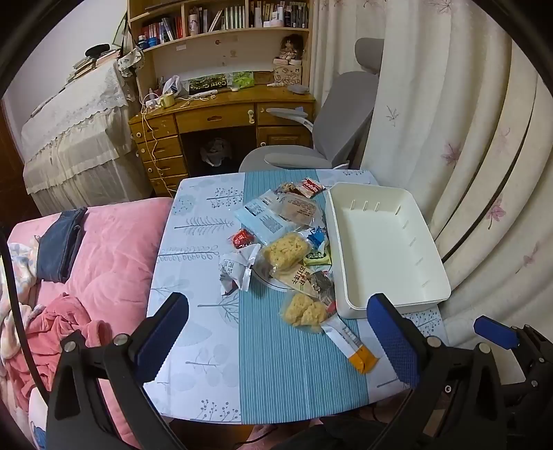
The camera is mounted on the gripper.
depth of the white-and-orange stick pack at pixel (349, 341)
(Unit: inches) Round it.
Roughly 12 inches.

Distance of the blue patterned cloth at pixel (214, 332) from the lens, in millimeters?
Roughly 356 millimeters.

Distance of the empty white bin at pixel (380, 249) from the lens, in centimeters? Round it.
The empty white bin at pixel (380, 249) sits about 47 centimeters away.

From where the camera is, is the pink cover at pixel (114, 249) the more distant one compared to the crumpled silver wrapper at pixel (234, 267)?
yes

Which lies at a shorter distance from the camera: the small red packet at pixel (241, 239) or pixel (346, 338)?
That's pixel (346, 338).

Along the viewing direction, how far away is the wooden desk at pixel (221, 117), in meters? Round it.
About 1.07 meters.

